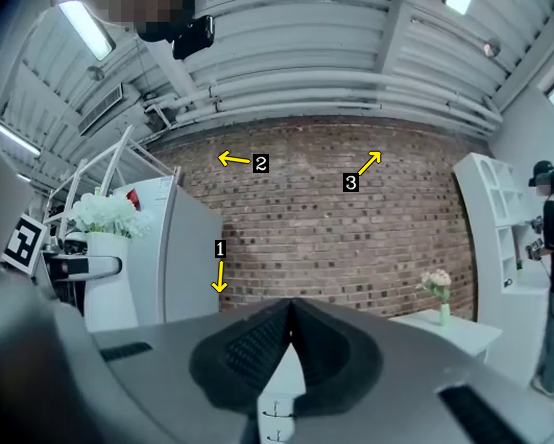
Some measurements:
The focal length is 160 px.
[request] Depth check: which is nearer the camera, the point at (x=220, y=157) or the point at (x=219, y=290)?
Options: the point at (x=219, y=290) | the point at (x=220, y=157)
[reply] the point at (x=219, y=290)
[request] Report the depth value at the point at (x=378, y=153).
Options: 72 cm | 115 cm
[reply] 115 cm
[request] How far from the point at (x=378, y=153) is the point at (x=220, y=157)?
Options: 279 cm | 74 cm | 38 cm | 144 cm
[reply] 144 cm
